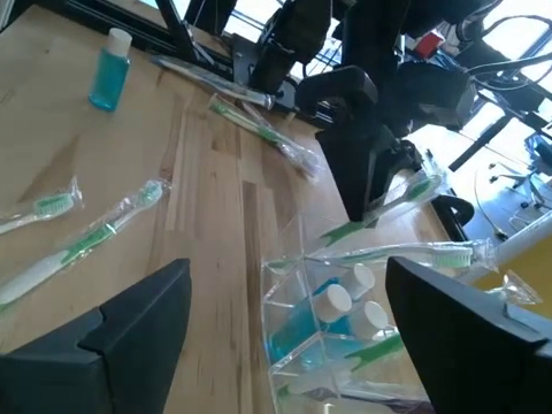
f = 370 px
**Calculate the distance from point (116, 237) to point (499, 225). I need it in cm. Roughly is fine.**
approximately 358 centimeters

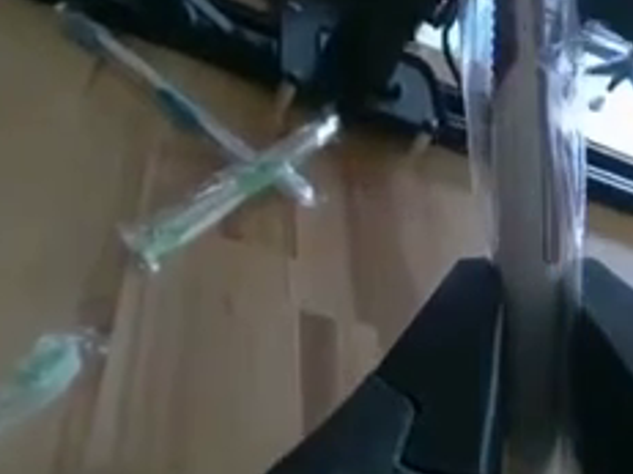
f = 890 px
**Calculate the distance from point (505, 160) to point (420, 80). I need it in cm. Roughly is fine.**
approximately 59 centimeters

